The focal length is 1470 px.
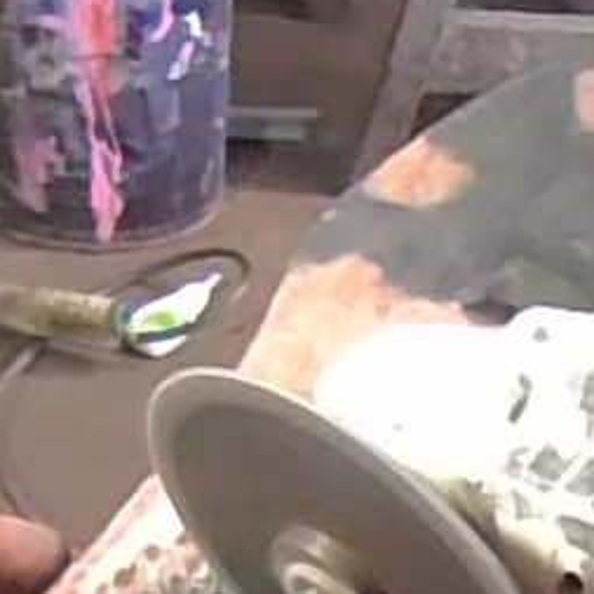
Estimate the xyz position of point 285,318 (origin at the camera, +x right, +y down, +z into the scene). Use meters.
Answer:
(-0.003, 0.005, 0.369)

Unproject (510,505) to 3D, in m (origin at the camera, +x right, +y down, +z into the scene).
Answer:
(0.039, 0.038, 0.276)

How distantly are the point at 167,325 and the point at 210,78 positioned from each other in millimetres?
158

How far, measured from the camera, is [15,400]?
0.693 meters

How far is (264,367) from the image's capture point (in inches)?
14.66

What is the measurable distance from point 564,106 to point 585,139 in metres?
0.011

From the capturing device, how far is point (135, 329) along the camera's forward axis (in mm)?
754

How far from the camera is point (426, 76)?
2.946ft

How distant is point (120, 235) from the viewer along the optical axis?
0.842 metres

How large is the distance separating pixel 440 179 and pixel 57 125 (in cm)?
47.1

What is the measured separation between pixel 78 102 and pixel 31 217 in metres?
0.081

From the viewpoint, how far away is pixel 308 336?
0.369 meters

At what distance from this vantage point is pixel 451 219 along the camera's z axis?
0.372 m

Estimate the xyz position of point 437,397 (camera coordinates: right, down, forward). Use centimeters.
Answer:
(2.8, 2.0, 30.1)

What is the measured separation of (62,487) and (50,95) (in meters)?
0.245

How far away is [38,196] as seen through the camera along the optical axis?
2.719 ft

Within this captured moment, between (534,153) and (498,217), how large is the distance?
1.8 centimetres

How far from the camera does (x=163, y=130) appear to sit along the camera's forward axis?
82.7 centimetres
